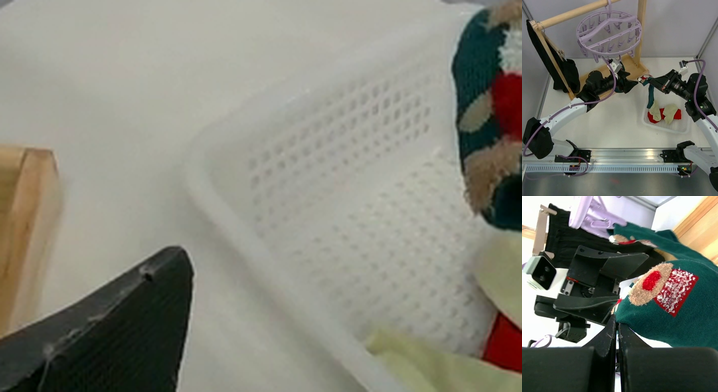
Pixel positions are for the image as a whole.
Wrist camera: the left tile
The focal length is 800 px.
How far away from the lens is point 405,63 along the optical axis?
0.52m

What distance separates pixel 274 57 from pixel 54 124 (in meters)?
0.18

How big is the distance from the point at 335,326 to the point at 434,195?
0.688 feet

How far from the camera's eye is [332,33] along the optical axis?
2.209 ft

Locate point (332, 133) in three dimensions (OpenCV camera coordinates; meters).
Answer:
(0.047, -0.040, 0.509)

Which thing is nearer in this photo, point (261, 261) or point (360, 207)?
point (261, 261)

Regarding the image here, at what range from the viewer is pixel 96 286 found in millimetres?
509

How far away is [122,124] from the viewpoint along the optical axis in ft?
1.95

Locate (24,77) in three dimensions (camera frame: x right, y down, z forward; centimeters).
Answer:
(-17.3, -8.9, 61.9)

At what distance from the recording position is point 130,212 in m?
0.54

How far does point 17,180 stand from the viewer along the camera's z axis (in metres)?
0.50

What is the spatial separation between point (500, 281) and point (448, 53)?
6.62 inches

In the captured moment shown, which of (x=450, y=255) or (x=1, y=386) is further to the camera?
(x=450, y=255)

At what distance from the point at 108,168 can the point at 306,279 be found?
0.534 feet

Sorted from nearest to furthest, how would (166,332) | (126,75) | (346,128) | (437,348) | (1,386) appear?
(1,386), (166,332), (437,348), (346,128), (126,75)

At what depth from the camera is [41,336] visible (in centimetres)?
10.5

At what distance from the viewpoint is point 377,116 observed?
20.84 inches
